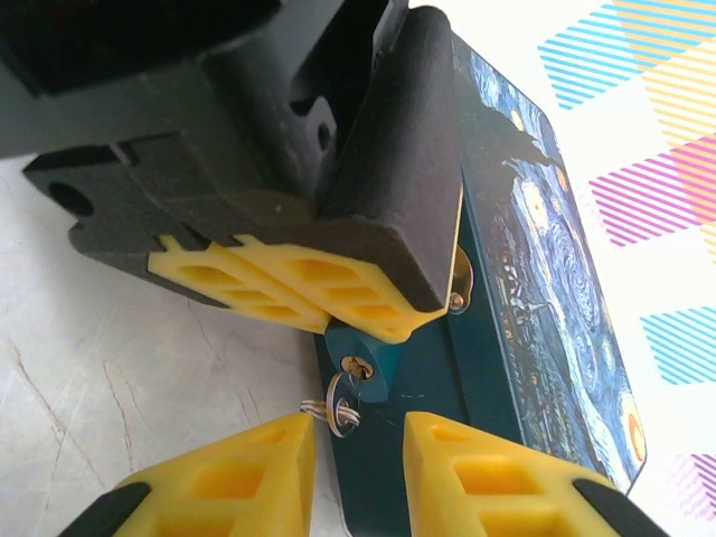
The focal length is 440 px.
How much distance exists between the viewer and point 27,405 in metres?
0.11

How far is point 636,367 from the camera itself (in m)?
0.45

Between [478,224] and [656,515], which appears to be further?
[656,515]

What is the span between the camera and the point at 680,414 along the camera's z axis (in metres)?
0.52

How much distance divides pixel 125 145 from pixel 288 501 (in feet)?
0.17

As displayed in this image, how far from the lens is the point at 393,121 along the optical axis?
61 mm

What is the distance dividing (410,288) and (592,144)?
54.3cm

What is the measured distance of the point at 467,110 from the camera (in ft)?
0.49

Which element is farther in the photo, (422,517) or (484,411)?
(484,411)

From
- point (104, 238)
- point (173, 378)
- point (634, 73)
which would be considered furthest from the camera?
point (634, 73)

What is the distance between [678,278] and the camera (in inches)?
19.31

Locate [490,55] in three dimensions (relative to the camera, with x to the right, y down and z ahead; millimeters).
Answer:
(127, -198, 403)

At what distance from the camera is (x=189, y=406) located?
0.14 metres

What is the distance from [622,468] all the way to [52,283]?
0.20m

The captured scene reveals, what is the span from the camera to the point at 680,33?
442 mm

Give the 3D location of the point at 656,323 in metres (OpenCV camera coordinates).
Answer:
(0.358, 0.063, 0.513)

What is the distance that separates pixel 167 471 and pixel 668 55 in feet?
1.91

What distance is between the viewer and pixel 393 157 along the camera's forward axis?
5.7cm

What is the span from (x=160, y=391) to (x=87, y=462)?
0.086 ft

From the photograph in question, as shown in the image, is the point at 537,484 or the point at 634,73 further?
the point at 634,73

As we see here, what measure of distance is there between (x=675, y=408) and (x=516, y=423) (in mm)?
534

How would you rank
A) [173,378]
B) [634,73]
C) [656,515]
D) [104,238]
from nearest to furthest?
[104,238]
[173,378]
[656,515]
[634,73]

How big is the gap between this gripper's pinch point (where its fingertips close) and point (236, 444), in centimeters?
2.8

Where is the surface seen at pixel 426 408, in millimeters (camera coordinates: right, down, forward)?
(22, 41, 128)

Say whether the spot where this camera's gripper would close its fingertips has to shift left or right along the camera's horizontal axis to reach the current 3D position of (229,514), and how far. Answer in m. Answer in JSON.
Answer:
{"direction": "left", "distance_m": 0.018}

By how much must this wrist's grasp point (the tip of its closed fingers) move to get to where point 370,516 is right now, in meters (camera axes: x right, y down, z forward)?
(0.005, 0.047, 0.053)

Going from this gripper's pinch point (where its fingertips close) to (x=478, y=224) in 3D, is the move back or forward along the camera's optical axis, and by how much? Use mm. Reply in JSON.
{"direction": "forward", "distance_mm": 37}
